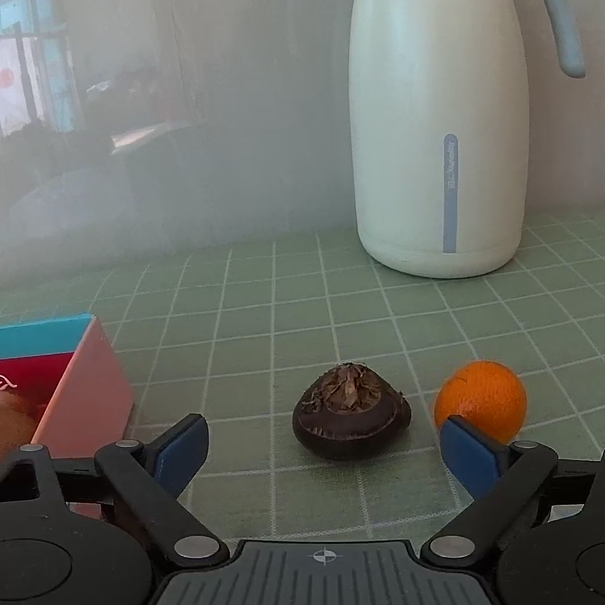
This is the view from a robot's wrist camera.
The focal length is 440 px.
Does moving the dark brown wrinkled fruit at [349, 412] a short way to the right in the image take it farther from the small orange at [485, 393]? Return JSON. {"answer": "no"}
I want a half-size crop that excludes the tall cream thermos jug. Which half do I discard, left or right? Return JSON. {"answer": "right"}
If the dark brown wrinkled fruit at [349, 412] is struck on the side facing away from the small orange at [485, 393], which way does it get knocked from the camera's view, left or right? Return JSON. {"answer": "right"}
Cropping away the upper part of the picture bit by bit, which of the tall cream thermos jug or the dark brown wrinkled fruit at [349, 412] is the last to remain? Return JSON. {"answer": "the dark brown wrinkled fruit"}
